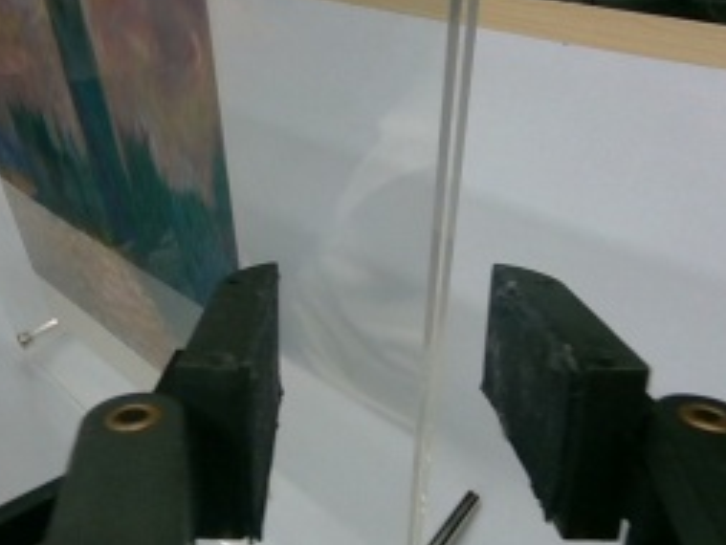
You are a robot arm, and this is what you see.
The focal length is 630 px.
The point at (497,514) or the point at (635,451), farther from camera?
The point at (497,514)
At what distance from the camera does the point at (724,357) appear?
259 millimetres
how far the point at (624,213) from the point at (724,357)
95 millimetres
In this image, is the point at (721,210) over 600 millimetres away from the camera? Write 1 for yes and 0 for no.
0
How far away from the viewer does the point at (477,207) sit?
347 millimetres
